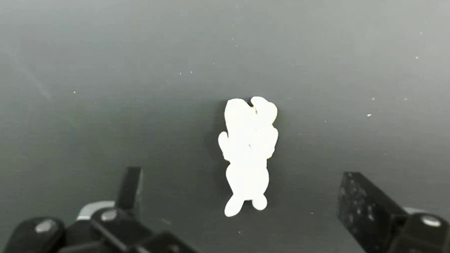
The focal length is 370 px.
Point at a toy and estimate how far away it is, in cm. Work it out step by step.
Location: (248, 151)
Opposite edges: (247, 102), (249, 201)
Apparent size = √((249 − 247)² + (201 − 102)²) = 99 px
Physical size ≈ 8.0 cm
Distance from the camera = focal length × physical size ÷ apparent size = 370 × 8.0 ÷ 99 = 29.9 cm
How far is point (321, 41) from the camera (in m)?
0.28
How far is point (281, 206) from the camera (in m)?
0.33
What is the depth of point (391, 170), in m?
0.31
